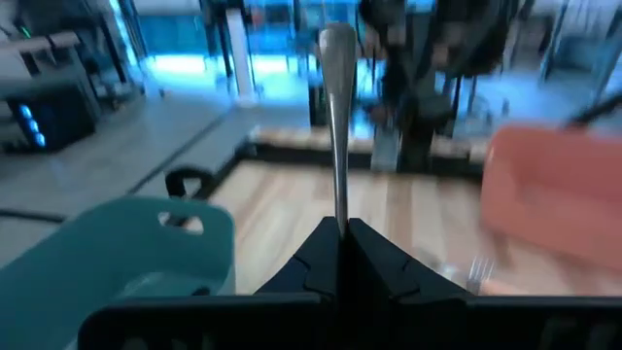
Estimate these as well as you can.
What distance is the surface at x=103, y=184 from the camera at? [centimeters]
213.6 cm
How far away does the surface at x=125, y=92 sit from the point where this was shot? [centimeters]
351.8 cm
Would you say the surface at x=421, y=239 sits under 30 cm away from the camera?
No
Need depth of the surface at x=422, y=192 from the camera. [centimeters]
56.0 cm
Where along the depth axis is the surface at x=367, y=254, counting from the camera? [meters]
0.077 m
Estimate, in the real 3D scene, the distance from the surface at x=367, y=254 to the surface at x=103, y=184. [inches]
99.3 in
